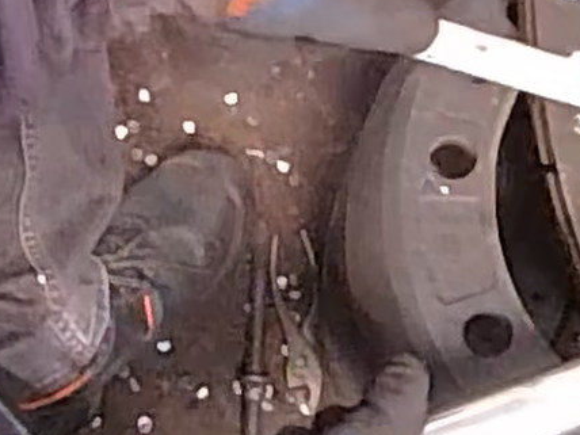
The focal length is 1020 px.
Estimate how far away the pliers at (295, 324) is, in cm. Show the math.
Opposite edges: (294, 230), (306, 419)
Actual size parallel to the image plane ≈ 14.8 cm
Apparent size = √((306 - 294)² + (419 - 230)²) = 189 px
Depth = focal length · actual size / apparent size = 1020 · 14.8 / 189 = 79.9 cm
